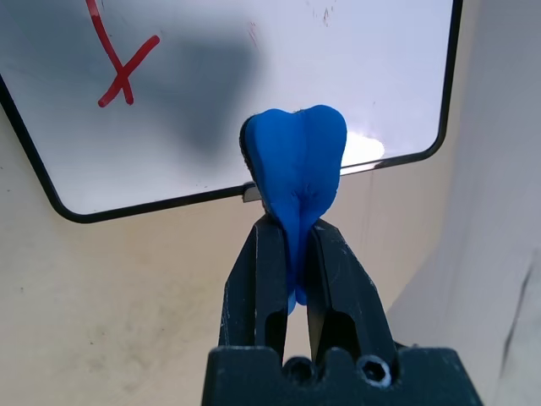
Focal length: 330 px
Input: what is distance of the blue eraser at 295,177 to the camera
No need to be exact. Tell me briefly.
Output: It's 11 centimetres away.
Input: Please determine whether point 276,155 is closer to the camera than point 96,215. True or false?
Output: True.
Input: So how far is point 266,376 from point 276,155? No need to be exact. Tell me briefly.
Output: Estimated: 6 centimetres.
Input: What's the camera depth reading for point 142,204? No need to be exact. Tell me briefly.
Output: 17 centimetres from the camera.
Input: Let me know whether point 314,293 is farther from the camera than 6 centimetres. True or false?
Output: True.
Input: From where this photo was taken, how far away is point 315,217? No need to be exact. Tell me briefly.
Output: Roughly 11 centimetres.
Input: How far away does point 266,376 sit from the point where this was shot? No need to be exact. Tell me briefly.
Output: Around 6 centimetres.
